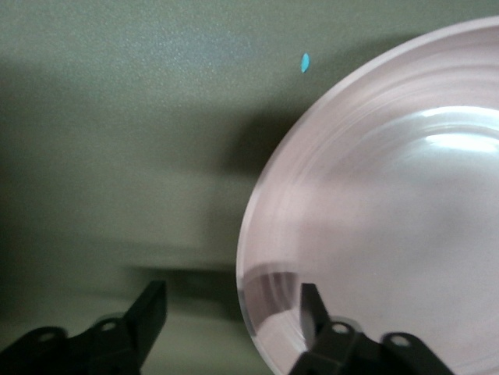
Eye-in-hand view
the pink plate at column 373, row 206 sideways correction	70 millimeters to the right
